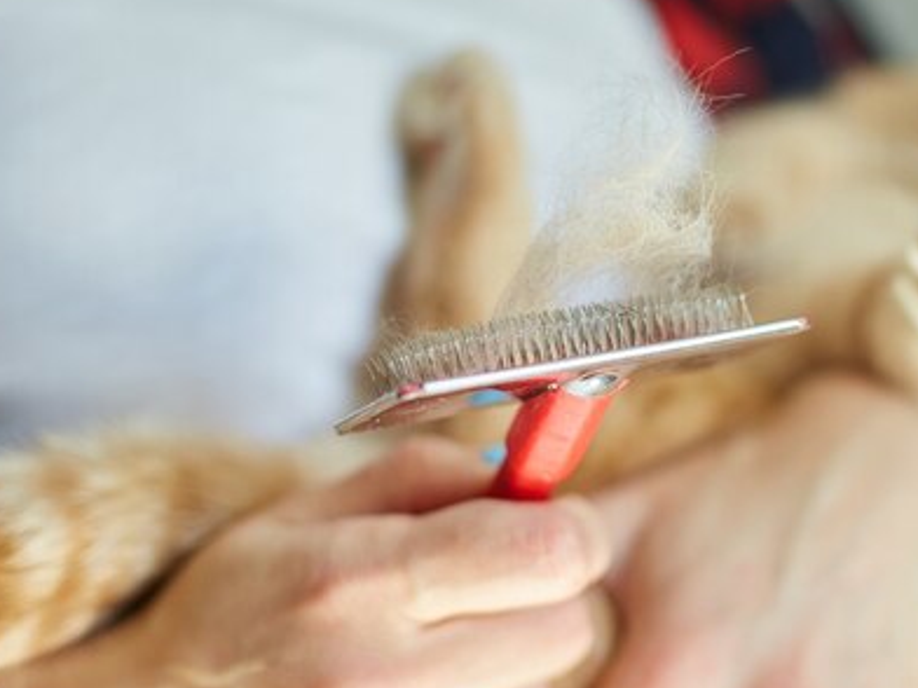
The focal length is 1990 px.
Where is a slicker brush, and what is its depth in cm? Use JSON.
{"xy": [553, 370], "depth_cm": 40.0}
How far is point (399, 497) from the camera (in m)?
0.488
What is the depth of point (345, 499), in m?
0.495
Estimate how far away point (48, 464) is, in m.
0.521
